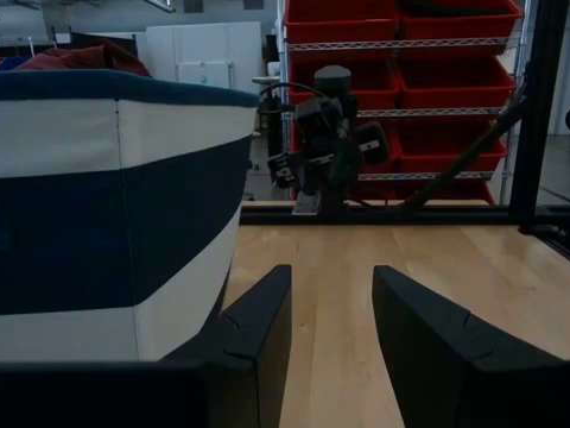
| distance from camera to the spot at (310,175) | 0.633 m |
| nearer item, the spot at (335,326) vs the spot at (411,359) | the spot at (411,359) |
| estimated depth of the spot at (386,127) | 2.057 m |
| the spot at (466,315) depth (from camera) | 0.073 m |
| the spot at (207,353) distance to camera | 0.061 m |
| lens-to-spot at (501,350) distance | 0.060 m |
